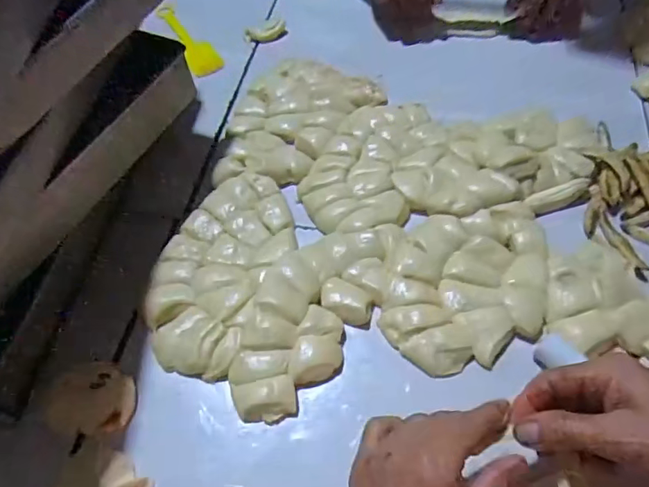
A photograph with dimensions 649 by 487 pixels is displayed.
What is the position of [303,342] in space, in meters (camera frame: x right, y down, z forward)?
(-0.019, 0.087, 0.429)

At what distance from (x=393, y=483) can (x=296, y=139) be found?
0.403 m

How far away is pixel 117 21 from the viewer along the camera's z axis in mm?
430

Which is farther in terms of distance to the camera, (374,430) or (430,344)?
(430,344)

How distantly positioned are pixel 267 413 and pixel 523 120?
425mm

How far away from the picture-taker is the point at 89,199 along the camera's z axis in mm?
455

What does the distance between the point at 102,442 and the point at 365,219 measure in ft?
1.011

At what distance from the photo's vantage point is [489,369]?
0.422 metres

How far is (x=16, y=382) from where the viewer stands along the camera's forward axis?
397 mm

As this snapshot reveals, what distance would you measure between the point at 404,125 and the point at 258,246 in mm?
223

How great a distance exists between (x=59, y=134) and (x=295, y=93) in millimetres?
301

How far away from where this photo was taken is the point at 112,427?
402 millimetres

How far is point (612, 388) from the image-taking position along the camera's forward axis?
0.298 metres

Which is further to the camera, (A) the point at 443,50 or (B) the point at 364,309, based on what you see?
(A) the point at 443,50

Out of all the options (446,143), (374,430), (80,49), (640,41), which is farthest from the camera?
(640,41)

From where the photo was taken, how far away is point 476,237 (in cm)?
47.2

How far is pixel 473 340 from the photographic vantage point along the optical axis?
42.8 cm

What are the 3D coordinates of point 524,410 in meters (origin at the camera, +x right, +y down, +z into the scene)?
(0.132, 0.110, 0.322)

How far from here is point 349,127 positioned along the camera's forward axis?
57.1cm

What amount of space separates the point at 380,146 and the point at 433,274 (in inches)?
6.84

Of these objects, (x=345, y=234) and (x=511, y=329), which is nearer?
(x=511, y=329)

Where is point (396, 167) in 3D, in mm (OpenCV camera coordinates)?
(79, -83, 534)

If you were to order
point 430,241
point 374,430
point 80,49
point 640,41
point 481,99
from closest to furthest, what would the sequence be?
1. point 374,430
2. point 80,49
3. point 430,241
4. point 640,41
5. point 481,99
